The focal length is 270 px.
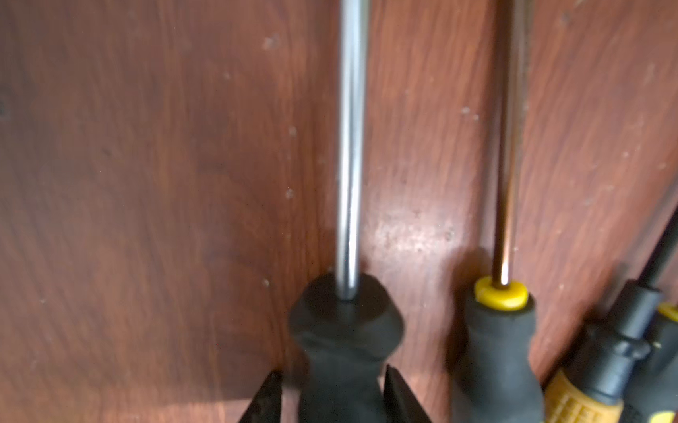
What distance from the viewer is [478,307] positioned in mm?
79

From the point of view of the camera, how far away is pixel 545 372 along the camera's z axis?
0.112 m

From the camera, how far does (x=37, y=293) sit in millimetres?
71

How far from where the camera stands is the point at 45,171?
0.062 meters

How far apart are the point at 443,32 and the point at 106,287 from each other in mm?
106

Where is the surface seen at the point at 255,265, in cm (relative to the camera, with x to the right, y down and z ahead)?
(-2.4, 1.5, 7.6)

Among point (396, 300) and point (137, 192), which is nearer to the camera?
point (137, 192)

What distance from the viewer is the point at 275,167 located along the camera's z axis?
68 mm

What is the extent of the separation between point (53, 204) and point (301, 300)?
0.064 m

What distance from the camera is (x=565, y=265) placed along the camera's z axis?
9.1cm

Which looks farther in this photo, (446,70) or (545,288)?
(545,288)

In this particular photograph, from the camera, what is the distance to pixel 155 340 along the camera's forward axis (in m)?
0.081

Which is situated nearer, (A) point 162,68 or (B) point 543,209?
(A) point 162,68

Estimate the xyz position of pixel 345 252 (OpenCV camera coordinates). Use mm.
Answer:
(2, 10, 70)

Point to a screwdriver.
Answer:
[343,332]

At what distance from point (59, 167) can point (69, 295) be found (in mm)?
34

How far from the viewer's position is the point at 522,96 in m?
0.067

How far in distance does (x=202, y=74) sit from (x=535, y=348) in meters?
0.142
